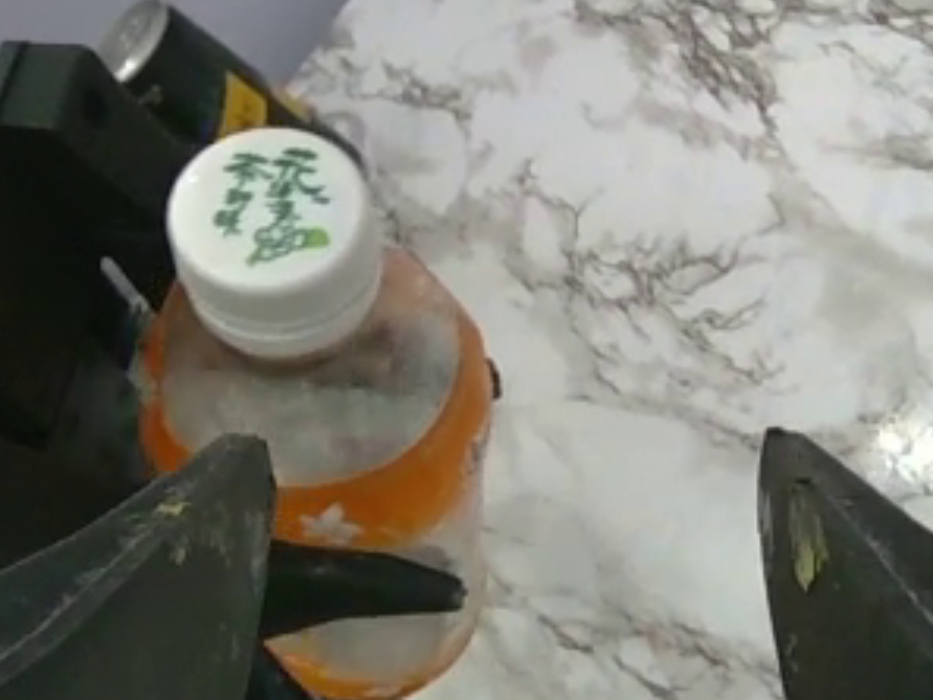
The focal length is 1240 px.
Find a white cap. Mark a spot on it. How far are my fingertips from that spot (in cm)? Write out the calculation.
Where the fingertips would meet: at (510, 465), depth ≈ 14.9 cm
White cap: at (278, 240), depth ≈ 18.2 cm
Ahead = object depth − fingertip depth = 18.2 − 14.9 = 3.3 cm
Right of the fingertips ≈ -3.6 cm
Down from the fingertips ≈ -2.9 cm
Distance = √(ahead² + right² + down²) = √(3.3² + (-3.6)² + (-2.9)²) = 5.7 cm
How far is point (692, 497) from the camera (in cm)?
46.7
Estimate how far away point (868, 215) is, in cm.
47.5
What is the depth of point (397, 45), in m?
0.728
